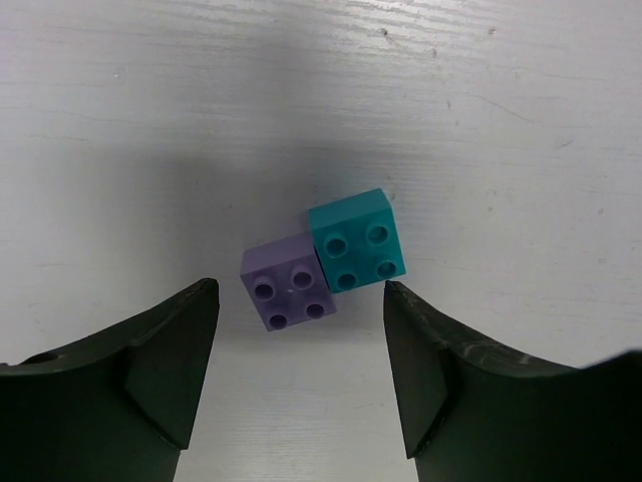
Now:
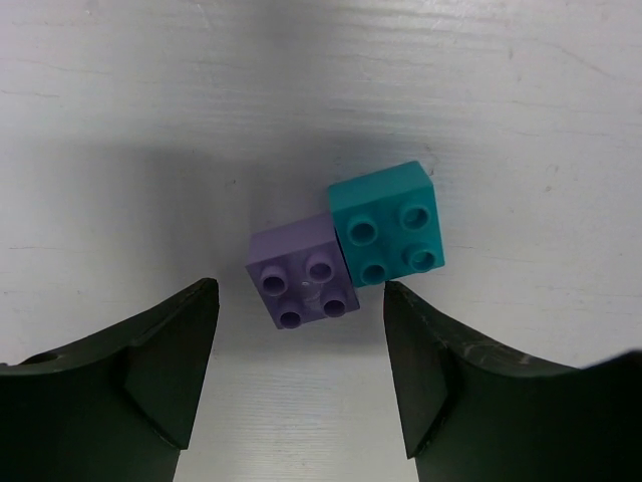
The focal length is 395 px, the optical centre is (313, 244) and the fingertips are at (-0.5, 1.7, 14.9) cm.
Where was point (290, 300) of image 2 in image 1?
[277, 305]
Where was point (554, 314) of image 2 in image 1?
[506, 316]
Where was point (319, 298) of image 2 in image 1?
[302, 303]
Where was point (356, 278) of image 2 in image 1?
[332, 285]
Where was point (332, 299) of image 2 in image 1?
[313, 303]
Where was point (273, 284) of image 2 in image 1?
[263, 291]
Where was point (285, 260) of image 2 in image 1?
[273, 270]
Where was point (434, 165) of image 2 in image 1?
[395, 191]
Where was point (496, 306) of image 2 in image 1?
[455, 310]
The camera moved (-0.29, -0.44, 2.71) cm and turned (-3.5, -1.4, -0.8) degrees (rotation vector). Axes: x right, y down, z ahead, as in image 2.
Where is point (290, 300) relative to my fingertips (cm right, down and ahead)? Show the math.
In image 1: (277, 305)
Lens distortion: small
Corrected for the turn = (277, 305) rotated by (3.5, 1.4, 0.8) degrees = (286, 280)
Shift in y = 280 - 300 = -20 px
Pixels from centre = 280 - 244 = 36 px
Depth = (focal length × move down - pixels from centre × move ahead) / shift = (395 × (-0.44) - 36 × 2.71) / (-20) = (-173.8 - 97.56) / (-20) = -271.36 / (-20) = 13.6 cm
Right of the camera = (x - centre x) × depth / focal length = (290 - 313) × 13.6 / 395 = -0.8 cm
Down from the camera = (y - centre y) × depth / focal length = (300 - 244) × 13.6 / 395 = 1.9 cm
Offset = (right, down, depth) - fingertips = (-0.8, 1.9, 13.6) - (-0.5, 1.7, 14.9) = (-0.3, 0.2, -1.3) cm
Between the fingers? yes
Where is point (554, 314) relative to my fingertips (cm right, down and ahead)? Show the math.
In image 1: (506, 316)
Lens distortion: small
Corrected for the turn = (506, 316) rotated by (3.5, 1.4, 0.8) degrees = (515, 295)
Shift in x = 515 - 554 = -39 px
Pixels from centre = 515 - 313 = 202 px
Depth = (focal length × move right - pixels from centre × move ahead) / shift = (395 × (-0.29) - 202 × 2.71) / (-39) = (-114.55 - 547.42) / (-39) = -661.97 / (-39) = 17.0 cm
Right of the camera = (x - centre x) × depth / focal length = (554 - 313) × 17.0 / 395 = 10.4 cm
Down from the camera = (y - centre y) × depth / focal length = (314 - 244) × 17.0 / 395 = 3.0 cm
Offset = (right, down, depth) - fingertips = (10.4, 3.0, 17.0) - (-0.5, 1.7, 14.9) = (10.9, 1.3, 2.1) cm
Between the fingers? no
